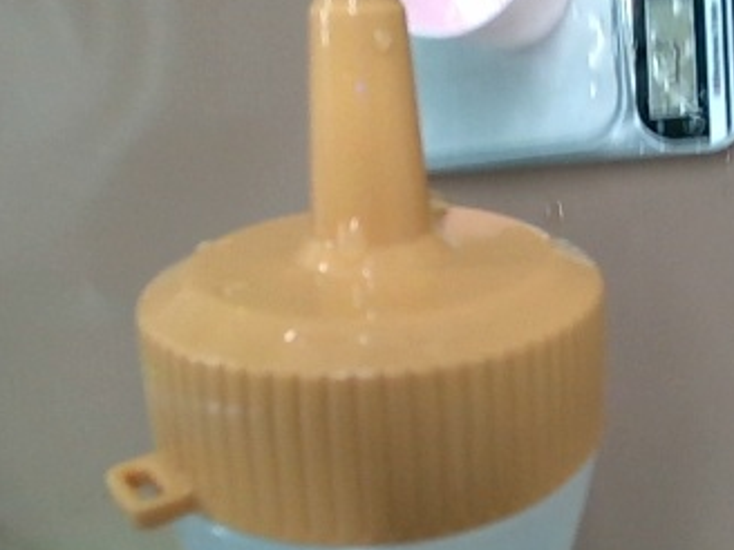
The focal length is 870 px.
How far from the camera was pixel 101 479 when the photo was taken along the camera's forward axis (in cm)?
60.5

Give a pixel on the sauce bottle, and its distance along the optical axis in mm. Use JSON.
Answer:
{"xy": [372, 495], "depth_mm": 77}

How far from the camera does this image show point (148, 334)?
0.092 metres

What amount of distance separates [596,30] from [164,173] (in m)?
0.290

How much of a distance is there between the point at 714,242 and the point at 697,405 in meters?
0.080

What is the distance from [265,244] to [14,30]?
0.573 m

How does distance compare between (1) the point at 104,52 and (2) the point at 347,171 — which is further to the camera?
(1) the point at 104,52

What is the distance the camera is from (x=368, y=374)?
73 mm

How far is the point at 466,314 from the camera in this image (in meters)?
0.080

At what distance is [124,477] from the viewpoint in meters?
0.091

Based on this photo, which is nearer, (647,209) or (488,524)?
(488,524)

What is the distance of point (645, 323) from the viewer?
41.4cm

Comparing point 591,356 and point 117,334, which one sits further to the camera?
point 117,334

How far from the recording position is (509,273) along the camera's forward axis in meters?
0.089

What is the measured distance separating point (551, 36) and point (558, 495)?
1.102 ft

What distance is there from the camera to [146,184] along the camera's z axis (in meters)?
0.563

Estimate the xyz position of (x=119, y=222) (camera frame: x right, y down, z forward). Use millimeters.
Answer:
(-155, -33, 576)

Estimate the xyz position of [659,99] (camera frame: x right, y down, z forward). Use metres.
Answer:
(0.133, -0.080, 0.381)
